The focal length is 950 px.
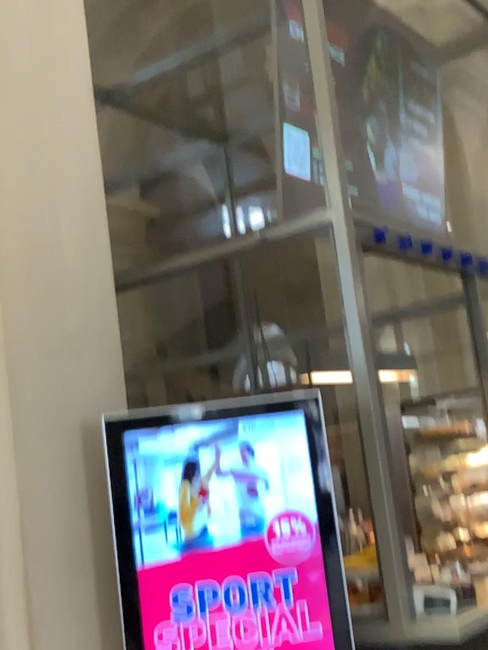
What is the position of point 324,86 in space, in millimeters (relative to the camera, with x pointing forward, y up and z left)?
(3814, 948, -319)

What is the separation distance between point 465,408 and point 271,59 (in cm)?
182

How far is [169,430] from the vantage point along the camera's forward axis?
10.5 ft

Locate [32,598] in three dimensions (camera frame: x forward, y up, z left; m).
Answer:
(3.06, -0.88, 0.68)

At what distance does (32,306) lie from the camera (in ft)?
10.7

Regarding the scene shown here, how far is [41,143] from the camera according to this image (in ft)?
11.4

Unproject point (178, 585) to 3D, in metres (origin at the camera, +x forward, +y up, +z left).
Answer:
(3.09, -0.85, 0.21)

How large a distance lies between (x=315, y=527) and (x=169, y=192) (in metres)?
1.94

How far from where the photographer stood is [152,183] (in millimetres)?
4517

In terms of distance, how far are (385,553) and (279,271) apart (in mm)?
1406

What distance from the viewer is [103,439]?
132 inches

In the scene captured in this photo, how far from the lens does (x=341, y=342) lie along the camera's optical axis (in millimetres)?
3512

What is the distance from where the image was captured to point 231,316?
172 inches

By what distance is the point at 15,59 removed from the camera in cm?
346

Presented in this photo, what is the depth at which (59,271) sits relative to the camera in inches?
135
